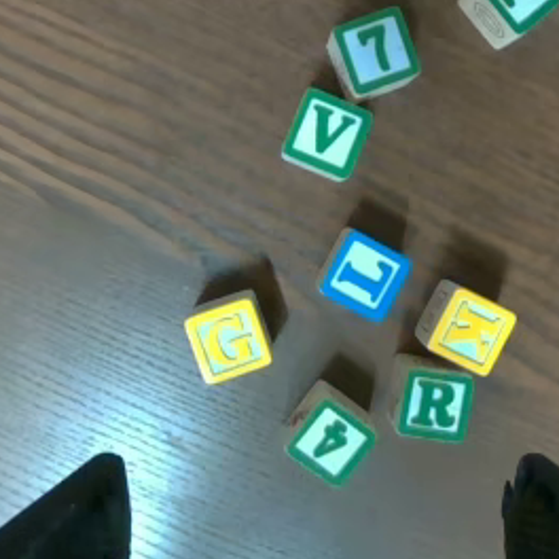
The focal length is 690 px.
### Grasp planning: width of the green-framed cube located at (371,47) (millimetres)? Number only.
34

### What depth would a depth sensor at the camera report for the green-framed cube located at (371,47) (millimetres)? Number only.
285

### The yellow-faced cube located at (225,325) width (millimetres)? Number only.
31

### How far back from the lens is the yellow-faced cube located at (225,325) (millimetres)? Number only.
290

